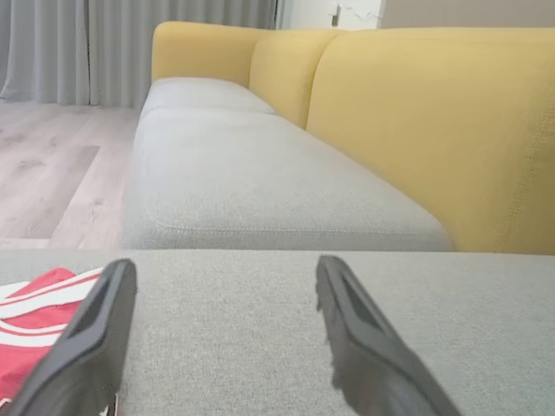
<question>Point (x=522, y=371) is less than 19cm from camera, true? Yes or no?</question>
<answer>no</answer>
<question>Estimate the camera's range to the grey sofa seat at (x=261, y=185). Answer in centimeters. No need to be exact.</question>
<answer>Somewhere near 84cm.</answer>
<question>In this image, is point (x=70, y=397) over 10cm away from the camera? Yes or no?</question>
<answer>no</answer>
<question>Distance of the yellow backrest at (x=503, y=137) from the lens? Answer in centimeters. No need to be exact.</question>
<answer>Depth: 77cm.</answer>
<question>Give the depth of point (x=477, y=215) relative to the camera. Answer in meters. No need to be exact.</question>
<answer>That's 0.82m.</answer>
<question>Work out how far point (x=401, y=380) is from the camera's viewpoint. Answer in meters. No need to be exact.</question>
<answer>About 0.07m from the camera.</answer>
